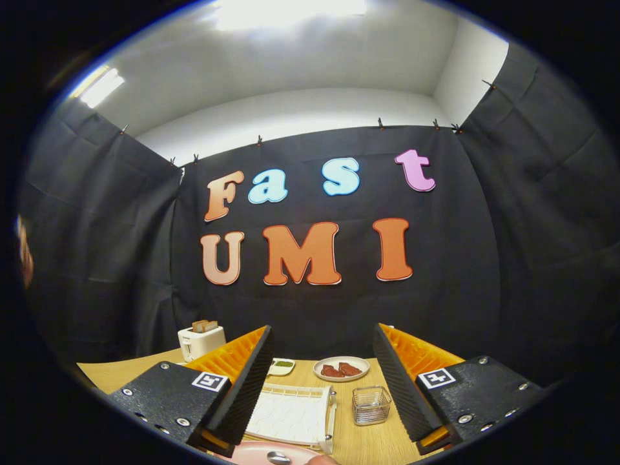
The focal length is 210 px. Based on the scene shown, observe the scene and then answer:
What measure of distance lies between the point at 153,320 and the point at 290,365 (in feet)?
2.63

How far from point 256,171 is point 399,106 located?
1.55 m

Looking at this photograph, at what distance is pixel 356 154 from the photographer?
1072mm

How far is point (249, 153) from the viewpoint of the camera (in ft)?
4.11

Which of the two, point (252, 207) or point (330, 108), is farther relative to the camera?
point (330, 108)

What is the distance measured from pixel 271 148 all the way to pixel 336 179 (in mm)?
524

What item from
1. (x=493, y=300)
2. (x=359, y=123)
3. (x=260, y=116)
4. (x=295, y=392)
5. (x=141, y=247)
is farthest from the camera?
(x=260, y=116)

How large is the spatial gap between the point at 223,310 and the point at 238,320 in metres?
0.10

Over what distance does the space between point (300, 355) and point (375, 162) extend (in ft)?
3.71

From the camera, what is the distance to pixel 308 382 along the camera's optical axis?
0.50m

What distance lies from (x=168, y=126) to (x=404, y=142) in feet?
9.42

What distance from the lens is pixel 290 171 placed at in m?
1.12

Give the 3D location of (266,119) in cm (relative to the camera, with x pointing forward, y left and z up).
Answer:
(164.5, 41.1, 117.8)

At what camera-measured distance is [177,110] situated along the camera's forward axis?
72.68 inches

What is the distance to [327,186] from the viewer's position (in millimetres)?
1023

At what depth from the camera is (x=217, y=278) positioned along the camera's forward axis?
98.4 cm

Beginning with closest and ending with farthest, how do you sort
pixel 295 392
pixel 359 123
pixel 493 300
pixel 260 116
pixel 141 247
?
pixel 295 392 → pixel 493 300 → pixel 141 247 → pixel 359 123 → pixel 260 116

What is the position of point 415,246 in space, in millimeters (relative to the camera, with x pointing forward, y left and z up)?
(826, -451, -65)

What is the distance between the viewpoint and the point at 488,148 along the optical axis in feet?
2.61

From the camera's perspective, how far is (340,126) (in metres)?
1.47

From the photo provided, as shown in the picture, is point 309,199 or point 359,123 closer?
point 309,199

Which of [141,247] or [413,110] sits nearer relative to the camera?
[141,247]

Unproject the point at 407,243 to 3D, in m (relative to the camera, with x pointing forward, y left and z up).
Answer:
(0.839, -0.418, -0.050)
